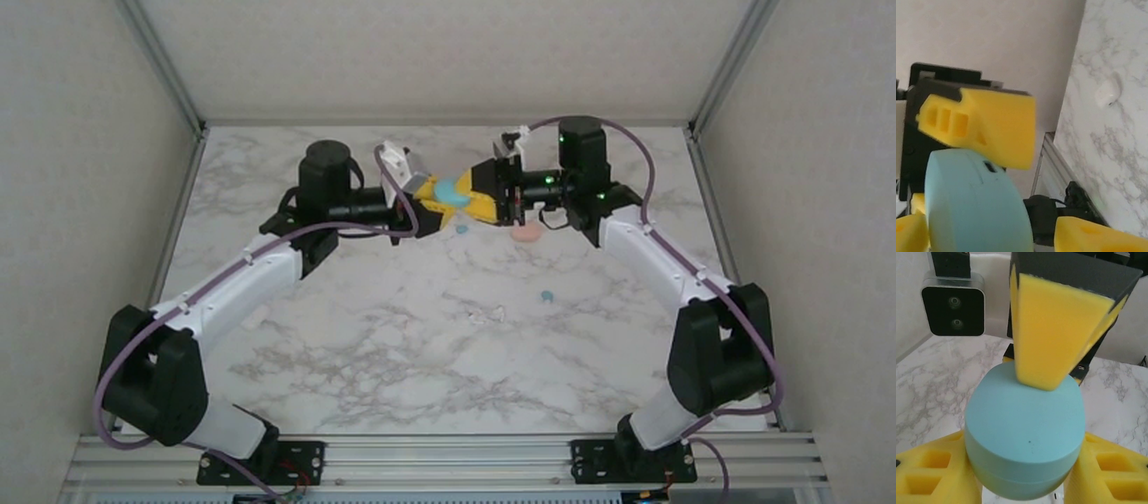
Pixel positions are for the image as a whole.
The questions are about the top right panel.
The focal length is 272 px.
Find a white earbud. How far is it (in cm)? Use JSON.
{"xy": [1106, 95], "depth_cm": 49.0}
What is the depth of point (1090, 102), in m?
0.578
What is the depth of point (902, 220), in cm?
8.4
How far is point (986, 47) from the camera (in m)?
0.679
